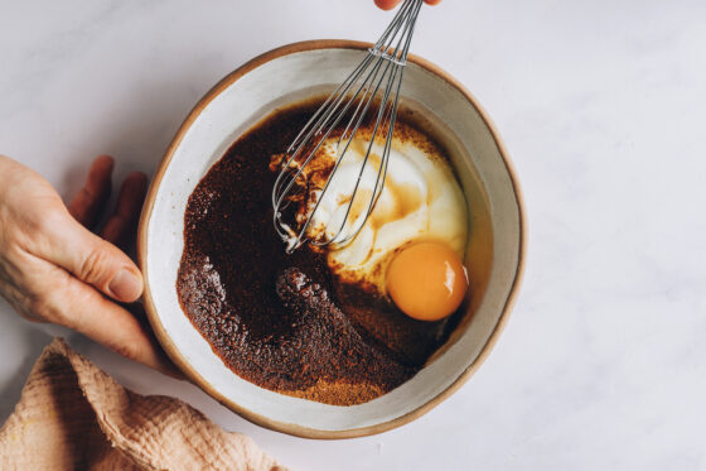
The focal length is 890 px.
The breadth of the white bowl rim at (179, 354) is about 20cm.
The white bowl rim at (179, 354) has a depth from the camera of 46cm.
